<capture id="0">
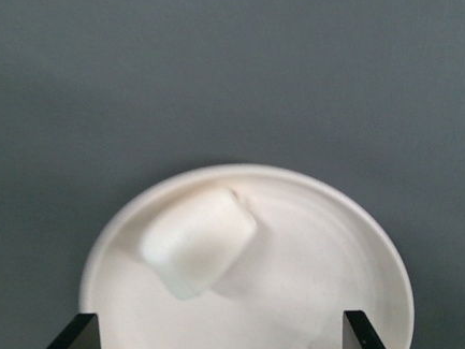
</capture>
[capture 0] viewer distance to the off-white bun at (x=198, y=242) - 24.9cm
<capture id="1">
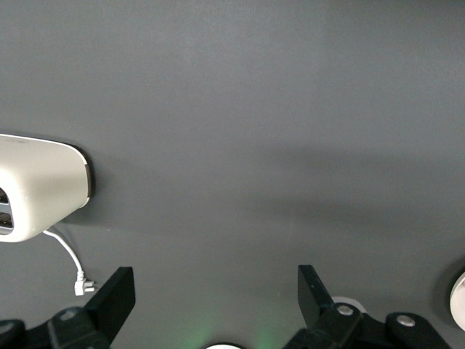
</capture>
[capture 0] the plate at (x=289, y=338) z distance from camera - 26.7cm
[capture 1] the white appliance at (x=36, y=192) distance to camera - 42.3cm
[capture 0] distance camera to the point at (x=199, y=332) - 27.1cm
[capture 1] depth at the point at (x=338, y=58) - 43.7cm
